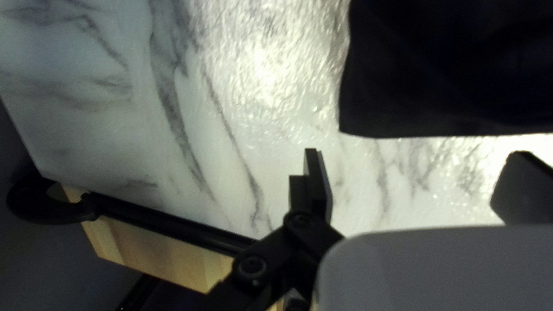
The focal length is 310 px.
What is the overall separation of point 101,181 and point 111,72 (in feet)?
0.45

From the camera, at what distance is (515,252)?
7.6 centimetres

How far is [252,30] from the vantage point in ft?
0.61

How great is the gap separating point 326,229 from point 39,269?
47.4cm

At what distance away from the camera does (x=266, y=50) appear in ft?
0.63

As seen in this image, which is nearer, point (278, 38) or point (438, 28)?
point (438, 28)

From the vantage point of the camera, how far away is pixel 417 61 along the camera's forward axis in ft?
0.54

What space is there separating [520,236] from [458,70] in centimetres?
10.9

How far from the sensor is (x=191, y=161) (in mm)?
271

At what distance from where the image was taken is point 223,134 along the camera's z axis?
242mm

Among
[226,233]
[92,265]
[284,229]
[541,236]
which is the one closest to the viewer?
[541,236]

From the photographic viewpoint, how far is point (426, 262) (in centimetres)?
7.4

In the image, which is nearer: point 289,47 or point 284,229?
point 284,229

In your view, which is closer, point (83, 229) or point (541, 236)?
point (541, 236)

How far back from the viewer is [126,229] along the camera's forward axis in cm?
39.1

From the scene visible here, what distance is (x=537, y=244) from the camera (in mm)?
78

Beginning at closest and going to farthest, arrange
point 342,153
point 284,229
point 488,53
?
point 284,229 < point 488,53 < point 342,153

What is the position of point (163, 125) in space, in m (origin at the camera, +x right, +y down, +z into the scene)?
(-0.092, -0.031, 0.255)

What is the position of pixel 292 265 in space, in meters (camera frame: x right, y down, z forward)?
(0.005, 0.033, 0.104)

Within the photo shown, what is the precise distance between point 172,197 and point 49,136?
135 millimetres

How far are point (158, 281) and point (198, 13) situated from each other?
652mm

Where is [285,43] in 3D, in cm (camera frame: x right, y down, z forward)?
(0.5, -7.1, 18.5)

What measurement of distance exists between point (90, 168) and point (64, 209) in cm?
5.6
